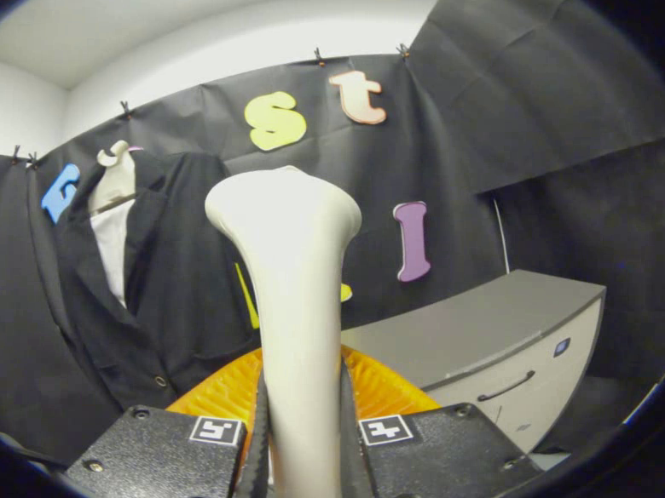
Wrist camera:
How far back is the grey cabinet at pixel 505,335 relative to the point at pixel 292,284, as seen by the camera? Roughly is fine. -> ~9 in
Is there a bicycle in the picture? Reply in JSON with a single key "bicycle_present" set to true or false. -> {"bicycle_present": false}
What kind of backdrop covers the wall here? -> The wall is covered with black fabric-like sheeting held up by clips along its top edge.
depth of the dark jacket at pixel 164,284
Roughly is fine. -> ~13 in
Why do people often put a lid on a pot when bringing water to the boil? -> A lid keeps heat and steam in, so the water boils sooner.
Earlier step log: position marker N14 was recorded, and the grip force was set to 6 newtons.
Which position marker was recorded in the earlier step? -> Position marker N14.
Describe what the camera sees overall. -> A gripper holds a pale, long-handled object with a wide, flared top, upright in front of the camera. Behind it, a dark jacket hangs against black fabric decorated with colourful letters. A grey and white cabinet with a dark handle stands on the right.
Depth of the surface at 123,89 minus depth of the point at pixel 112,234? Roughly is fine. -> ~25 in
